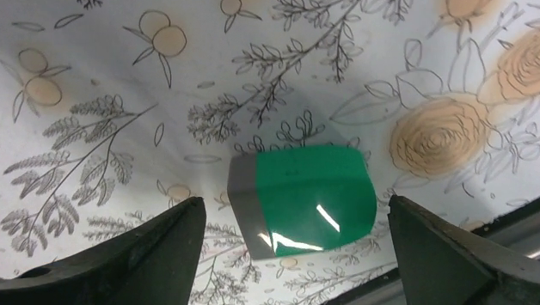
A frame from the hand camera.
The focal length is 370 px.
> Is point (6, 90) less than 6 cm away from where the picture was taken?
No.
> How much distance separates the camera from point (301, 246)? A rough figure will do.
14 cm.
> Say the depth of point (225, 98). A rough figure will do.
13 cm.
> Please give distance of point (411, 67) from point (301, 246). A rough figure will do.
8 cm.
> Report the depth value at point (322, 195). A rough figure will do.
13 cm.
> Estimate how far from the lens point (411, 67) is. A rough figure will do.
12 cm.
